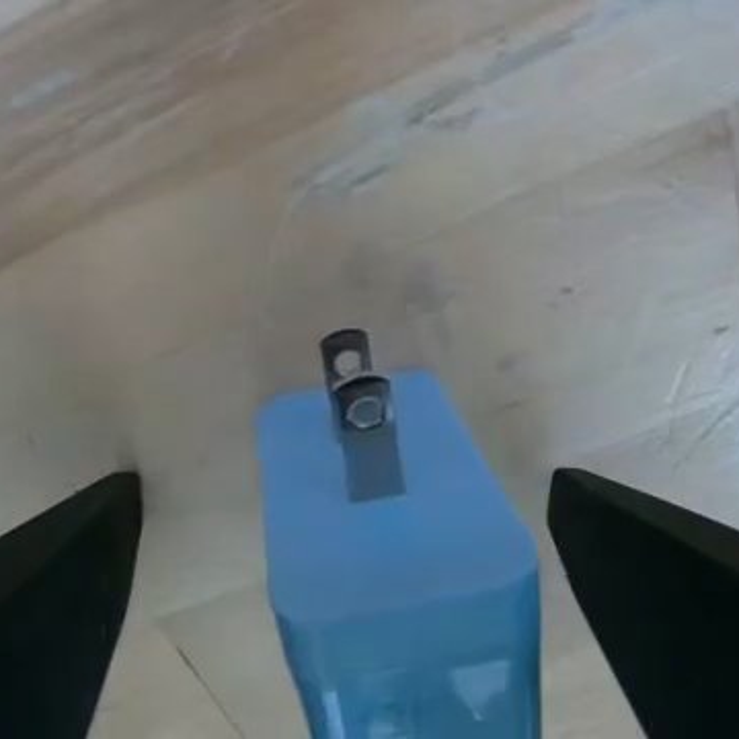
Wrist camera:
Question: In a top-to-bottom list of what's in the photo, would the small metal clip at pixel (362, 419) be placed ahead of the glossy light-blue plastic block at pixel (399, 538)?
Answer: yes

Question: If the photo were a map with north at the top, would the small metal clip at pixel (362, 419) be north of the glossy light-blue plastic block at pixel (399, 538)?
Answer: yes

